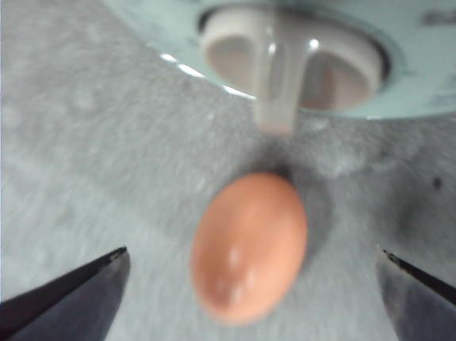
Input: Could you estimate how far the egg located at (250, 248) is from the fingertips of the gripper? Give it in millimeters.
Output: 9 mm
